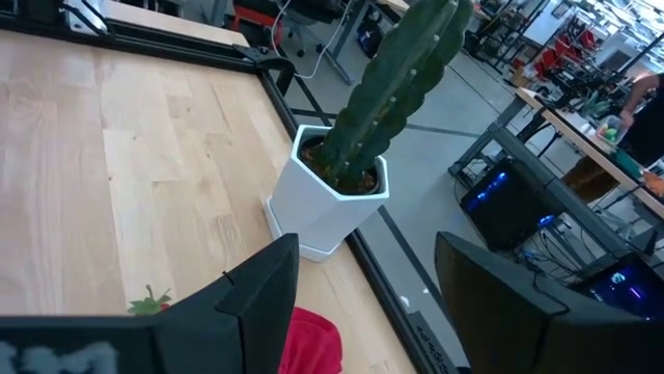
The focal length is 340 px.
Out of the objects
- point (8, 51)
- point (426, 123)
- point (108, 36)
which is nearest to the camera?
point (8, 51)

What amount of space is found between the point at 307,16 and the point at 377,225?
2097mm

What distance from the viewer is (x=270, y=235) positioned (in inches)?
18.32

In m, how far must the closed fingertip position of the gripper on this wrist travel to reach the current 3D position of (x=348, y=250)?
0.410

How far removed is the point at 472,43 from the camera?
512.9 centimetres

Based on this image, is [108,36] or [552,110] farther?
[552,110]

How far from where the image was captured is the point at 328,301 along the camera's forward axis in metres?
0.434

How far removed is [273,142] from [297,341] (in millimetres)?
368

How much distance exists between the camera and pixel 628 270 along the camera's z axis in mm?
1738

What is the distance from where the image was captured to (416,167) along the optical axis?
2.696 metres

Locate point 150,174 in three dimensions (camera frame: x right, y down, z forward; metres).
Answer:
(-0.242, -0.020, 0.442)

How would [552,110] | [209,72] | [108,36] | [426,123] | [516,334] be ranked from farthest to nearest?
1. [426,123]
2. [552,110]
3. [209,72]
4. [108,36]
5. [516,334]

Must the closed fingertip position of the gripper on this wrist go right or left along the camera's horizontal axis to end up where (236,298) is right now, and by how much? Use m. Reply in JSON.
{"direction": "left", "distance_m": 0.029}

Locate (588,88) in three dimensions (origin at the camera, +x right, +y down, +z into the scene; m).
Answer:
(1.895, -0.745, 2.465)

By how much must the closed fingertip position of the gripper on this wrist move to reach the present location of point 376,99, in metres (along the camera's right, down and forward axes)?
(0.033, -0.111, 0.237)

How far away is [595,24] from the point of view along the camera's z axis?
4097 millimetres

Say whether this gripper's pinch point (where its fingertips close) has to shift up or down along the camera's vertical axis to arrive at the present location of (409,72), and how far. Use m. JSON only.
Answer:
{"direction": "up", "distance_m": 0.129}

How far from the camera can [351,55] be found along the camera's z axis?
372.2cm

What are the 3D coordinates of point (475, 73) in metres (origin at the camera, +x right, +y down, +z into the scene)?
(2.218, -1.806, 5.207)

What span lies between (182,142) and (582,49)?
5.216 meters

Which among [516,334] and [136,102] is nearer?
[516,334]

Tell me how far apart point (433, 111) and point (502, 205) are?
5.759 ft

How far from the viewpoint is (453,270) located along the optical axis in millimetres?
90

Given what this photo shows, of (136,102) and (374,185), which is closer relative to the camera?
(374,185)

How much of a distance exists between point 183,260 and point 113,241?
0.074 meters

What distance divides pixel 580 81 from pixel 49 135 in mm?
3109

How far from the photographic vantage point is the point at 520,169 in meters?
2.238
